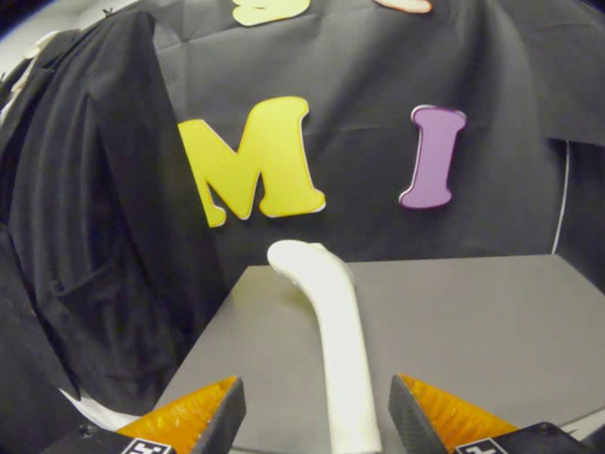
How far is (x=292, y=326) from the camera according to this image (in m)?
0.281

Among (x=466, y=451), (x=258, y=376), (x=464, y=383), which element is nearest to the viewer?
(x=466, y=451)

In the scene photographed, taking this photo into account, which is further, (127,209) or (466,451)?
(127,209)

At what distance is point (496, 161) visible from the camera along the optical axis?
607 millimetres

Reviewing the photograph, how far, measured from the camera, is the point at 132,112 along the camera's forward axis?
0.227 meters

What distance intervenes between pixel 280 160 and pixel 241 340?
1.636ft

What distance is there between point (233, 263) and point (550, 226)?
941mm

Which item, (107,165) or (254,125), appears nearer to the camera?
(107,165)

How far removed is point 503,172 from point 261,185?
0.626 m

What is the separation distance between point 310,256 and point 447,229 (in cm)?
56.2

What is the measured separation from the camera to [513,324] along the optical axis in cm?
20.6

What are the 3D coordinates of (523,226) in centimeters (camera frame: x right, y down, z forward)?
(62.0, -2.9, 64.2)

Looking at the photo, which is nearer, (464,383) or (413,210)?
(464,383)

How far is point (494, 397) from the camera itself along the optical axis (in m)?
0.136

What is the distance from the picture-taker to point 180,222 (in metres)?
0.294

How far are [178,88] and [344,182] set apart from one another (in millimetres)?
515

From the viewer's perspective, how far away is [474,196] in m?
0.654

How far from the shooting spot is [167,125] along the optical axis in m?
0.267

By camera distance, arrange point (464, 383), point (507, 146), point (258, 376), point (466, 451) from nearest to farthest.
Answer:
point (466, 451) → point (464, 383) → point (258, 376) → point (507, 146)

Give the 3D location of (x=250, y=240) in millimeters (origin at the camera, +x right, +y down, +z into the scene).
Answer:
(-135, 39, 743)

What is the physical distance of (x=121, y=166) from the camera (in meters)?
0.232

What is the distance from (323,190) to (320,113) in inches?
8.60

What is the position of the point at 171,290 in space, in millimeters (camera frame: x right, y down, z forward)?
(-146, 74, 286)
